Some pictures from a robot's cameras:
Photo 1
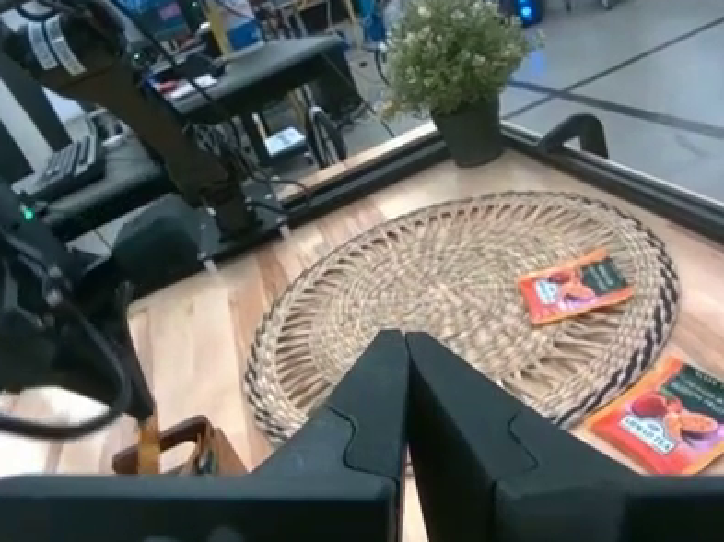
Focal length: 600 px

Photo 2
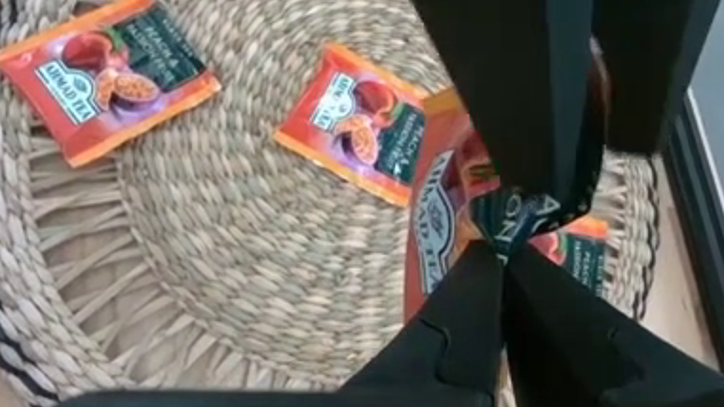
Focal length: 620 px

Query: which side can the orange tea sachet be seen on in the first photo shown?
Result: Right
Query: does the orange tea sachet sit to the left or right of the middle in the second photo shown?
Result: Left
